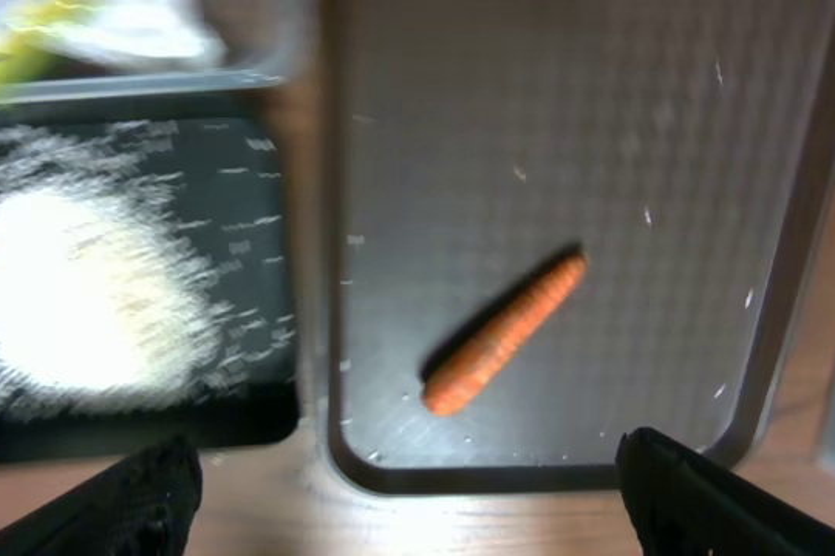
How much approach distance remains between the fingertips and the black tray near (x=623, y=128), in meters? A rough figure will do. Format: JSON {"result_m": 0.23}
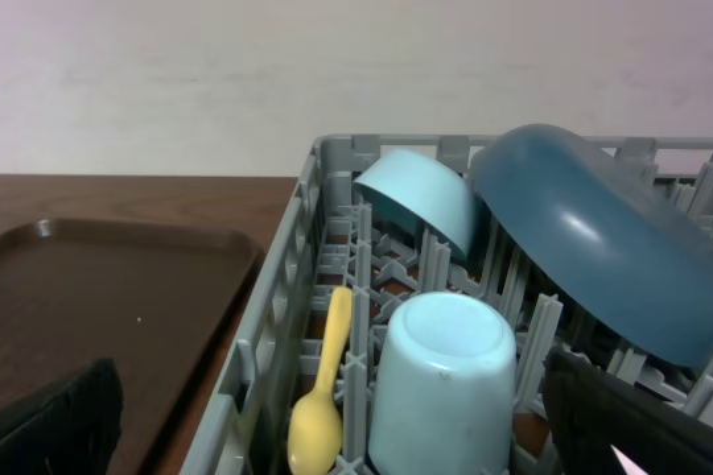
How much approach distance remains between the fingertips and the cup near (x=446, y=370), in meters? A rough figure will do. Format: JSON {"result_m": 0.07}
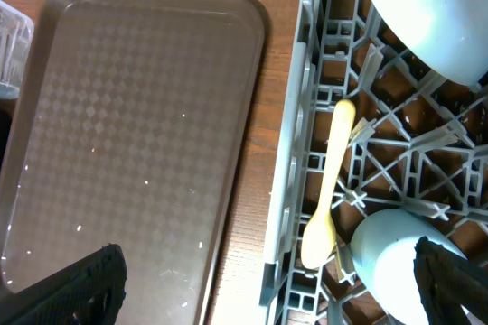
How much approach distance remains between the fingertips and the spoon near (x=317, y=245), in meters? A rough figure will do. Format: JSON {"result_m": 0.14}
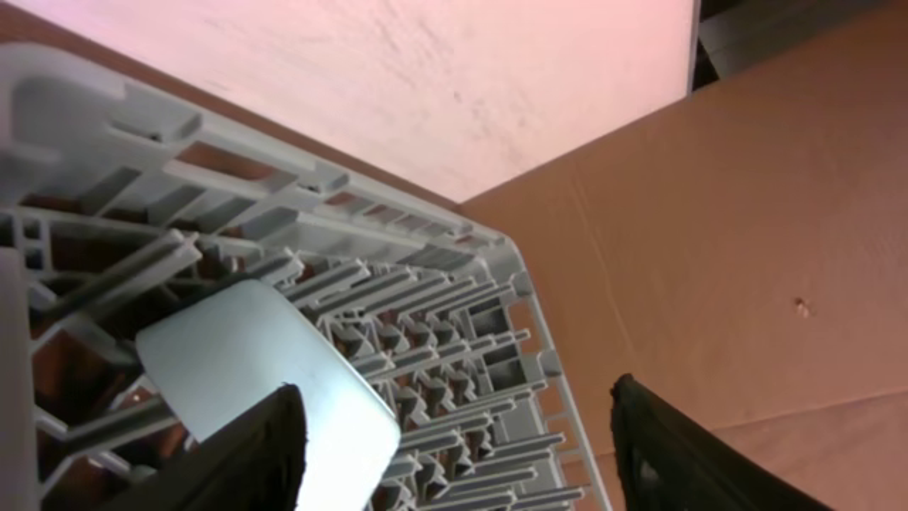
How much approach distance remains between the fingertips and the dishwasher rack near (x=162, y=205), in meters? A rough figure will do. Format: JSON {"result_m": 0.14}
